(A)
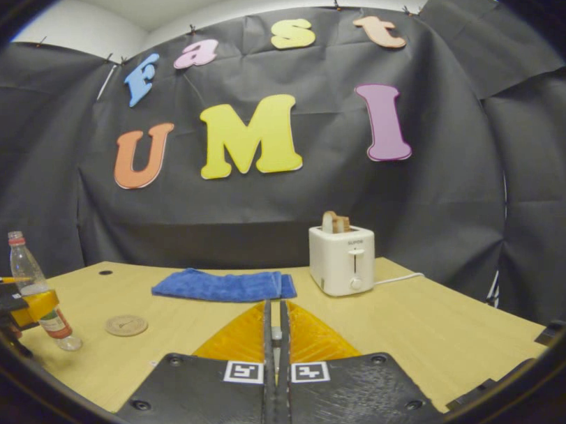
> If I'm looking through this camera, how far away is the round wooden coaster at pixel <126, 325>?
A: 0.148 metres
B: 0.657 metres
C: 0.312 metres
C
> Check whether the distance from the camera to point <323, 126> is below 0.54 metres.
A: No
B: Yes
A
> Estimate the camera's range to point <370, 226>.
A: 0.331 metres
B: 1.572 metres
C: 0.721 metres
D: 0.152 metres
C
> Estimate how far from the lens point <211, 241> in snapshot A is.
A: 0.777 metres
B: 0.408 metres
A
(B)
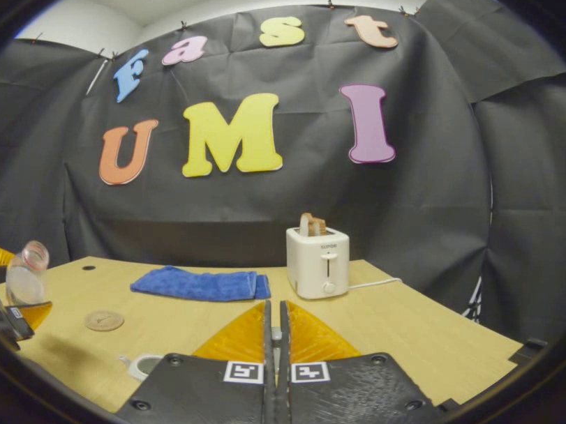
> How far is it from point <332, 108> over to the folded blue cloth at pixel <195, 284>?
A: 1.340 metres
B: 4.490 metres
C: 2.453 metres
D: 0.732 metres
D
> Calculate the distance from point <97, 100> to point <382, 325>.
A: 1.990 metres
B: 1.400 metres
B
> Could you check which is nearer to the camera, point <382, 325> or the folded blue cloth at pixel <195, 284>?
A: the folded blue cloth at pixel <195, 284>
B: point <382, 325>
B
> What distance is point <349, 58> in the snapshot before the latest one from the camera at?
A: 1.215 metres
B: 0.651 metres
B
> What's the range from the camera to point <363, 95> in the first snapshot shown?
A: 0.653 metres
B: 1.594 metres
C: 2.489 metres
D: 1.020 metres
A
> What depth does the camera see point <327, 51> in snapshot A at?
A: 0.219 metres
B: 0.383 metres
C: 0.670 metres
C
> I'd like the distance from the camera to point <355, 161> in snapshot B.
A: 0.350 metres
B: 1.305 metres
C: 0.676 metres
C
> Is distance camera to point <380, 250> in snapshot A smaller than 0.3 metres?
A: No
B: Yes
A
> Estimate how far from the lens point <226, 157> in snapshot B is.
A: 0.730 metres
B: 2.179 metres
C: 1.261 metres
A
